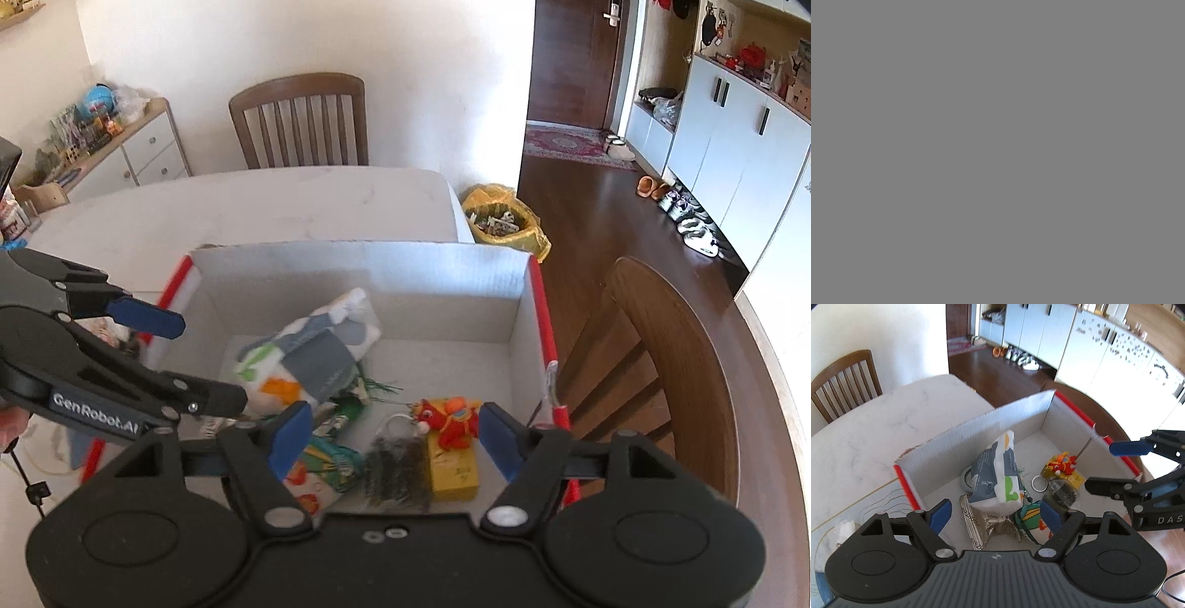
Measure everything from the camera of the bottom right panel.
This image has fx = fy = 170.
Between the pale counter @ 869,434 and the patterned pouch @ 995,477, the greater distance from the camera belongs to the pale counter.
The straight-line distance between the patterned pouch @ 995,477 and the pale counter @ 869,434 is 32.2 cm.
The tape roll @ 967,478 and the surface at 873,503 are 18.1 cm apart.
The white cardboard box @ 998,425 and the surface at 1024,450 sit about 9.6 cm from each other.
In this photo, of the surface at 998,441 and the surface at 1024,450, the more distant one is the surface at 1024,450.
